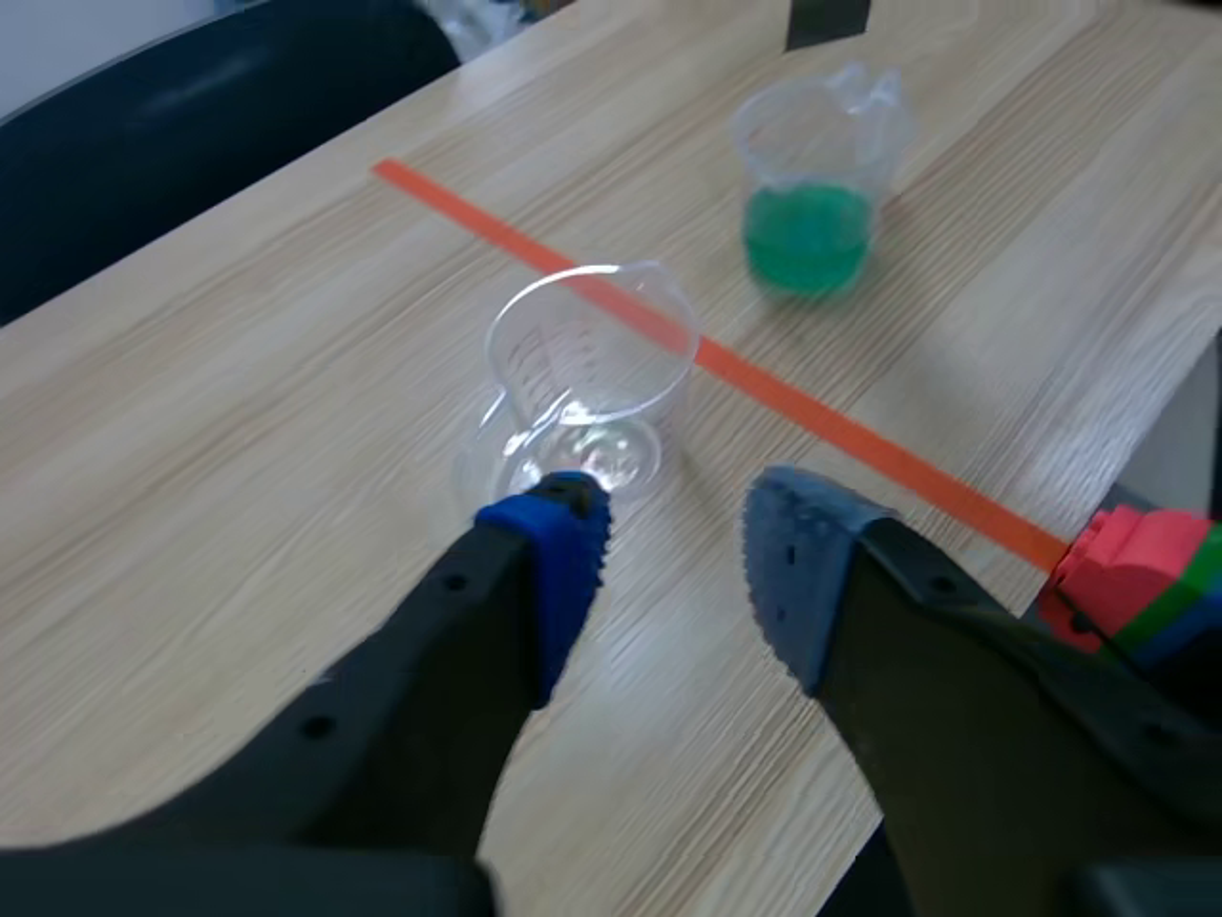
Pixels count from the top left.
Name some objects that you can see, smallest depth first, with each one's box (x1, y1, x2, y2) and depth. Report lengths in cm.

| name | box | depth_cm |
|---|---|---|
| orange tape strip | [372, 159, 1067, 571] | 36.4 |
| clear plastic measuring cup | [456, 262, 699, 508] | 38.7 |
| clear plastic measuring cup | [733, 63, 913, 294] | 45.2 |
| black chair | [0, 0, 458, 325] | 54.4 |

